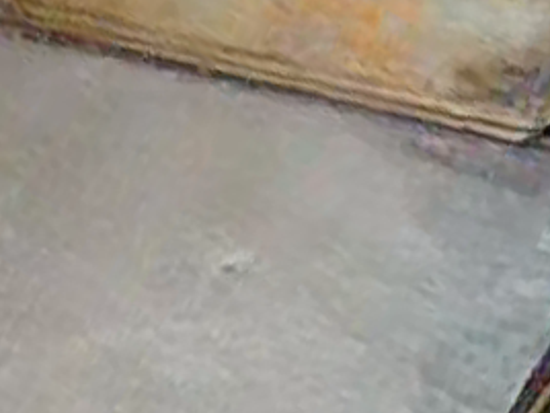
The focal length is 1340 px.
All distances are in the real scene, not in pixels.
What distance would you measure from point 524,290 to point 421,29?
0.24 m

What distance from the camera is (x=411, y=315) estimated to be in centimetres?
75.3

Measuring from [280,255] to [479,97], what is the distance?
0.18 m

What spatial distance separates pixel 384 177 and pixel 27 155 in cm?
23.5

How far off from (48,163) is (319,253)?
199 millimetres

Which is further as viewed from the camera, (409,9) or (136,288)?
(409,9)

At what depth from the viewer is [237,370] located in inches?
28.99

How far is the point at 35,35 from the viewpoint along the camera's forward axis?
3.164ft

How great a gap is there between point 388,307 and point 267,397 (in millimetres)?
88

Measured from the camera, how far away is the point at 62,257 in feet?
2.67

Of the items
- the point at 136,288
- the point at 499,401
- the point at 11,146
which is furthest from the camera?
the point at 11,146

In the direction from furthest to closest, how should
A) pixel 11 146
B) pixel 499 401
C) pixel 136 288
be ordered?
pixel 11 146 → pixel 136 288 → pixel 499 401

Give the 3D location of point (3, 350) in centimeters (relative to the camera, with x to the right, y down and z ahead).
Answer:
(-15.2, 8.0, 76.8)

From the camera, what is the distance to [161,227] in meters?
0.82

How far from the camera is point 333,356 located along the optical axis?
738 mm

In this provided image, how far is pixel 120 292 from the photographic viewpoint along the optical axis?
0.79 metres

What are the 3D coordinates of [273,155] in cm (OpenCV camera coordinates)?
(-0.1, -3.3, 85.2)

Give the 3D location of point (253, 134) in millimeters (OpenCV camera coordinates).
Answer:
(-14, -46, 867)

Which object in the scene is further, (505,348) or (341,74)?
(341,74)

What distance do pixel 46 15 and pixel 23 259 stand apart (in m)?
0.23

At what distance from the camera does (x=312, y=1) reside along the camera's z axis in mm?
956

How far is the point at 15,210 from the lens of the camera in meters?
0.85
